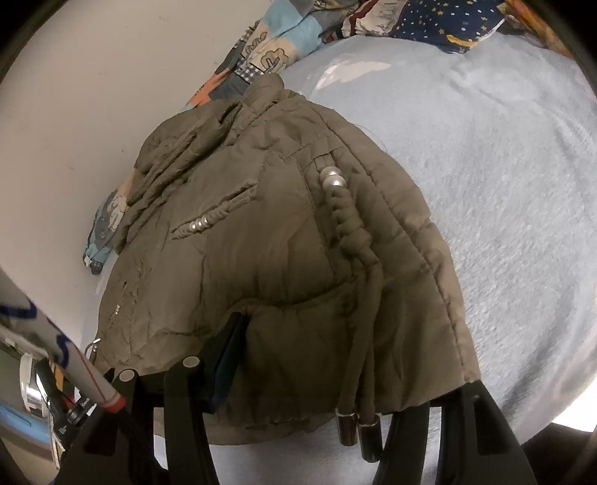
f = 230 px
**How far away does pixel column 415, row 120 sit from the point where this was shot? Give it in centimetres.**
13.9 centimetres.

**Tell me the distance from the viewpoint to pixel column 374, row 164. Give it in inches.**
3.8 inches.

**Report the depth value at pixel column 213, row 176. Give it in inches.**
8.5 inches.

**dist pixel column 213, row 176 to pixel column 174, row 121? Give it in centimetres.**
32.0 centimetres.

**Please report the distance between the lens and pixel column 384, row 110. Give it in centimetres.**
16.8 centimetres.

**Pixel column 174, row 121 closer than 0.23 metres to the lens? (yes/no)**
No.

